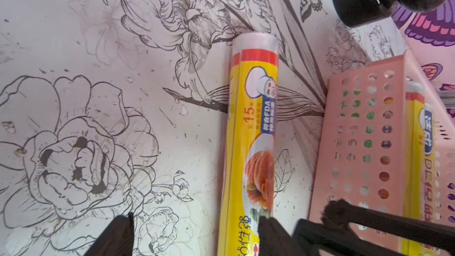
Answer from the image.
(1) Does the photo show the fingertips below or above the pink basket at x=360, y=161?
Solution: Below.
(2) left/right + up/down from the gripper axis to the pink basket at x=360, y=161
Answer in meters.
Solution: Right 0.17 meters, down 0.08 meters.
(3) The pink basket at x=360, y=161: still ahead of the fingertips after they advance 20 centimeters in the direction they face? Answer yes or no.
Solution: No.
